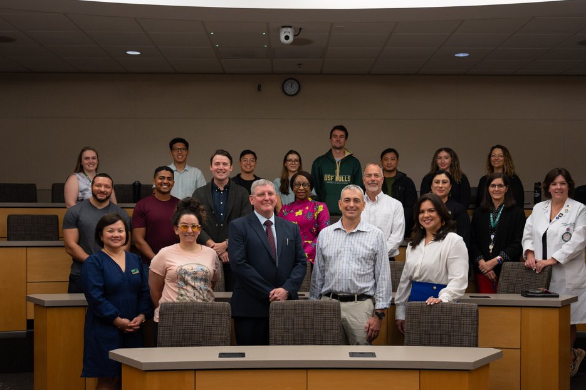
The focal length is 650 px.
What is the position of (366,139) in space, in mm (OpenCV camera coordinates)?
(1143, -852, 9999)

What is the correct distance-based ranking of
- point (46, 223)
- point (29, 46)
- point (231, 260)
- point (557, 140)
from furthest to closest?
point (557, 140) → point (29, 46) → point (46, 223) → point (231, 260)

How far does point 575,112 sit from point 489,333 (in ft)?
21.2

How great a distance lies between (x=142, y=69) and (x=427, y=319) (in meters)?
7.02

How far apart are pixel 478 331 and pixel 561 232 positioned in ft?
5.10

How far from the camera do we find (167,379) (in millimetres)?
3096

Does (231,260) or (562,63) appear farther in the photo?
(562,63)

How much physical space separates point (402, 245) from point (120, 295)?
2.83 m

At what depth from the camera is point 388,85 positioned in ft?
32.6

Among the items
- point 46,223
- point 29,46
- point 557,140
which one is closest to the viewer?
point 46,223

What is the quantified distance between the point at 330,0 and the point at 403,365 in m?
4.31

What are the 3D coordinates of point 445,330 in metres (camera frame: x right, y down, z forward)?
(0.90, 0.79, 3.76)

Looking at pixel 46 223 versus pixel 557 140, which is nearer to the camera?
pixel 46 223

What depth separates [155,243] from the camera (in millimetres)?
5162

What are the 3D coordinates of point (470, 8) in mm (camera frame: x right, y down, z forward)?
(1723, -1808, 6244)

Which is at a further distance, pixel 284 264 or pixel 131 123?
pixel 131 123

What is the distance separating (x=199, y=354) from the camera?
10.8ft

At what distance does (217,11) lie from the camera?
6516mm

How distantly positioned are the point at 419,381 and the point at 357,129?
23.6 feet

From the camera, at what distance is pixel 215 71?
965 centimetres

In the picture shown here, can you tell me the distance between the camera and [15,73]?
992 centimetres

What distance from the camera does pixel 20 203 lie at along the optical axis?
22.6 ft

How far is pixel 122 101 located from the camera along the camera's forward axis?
9993mm
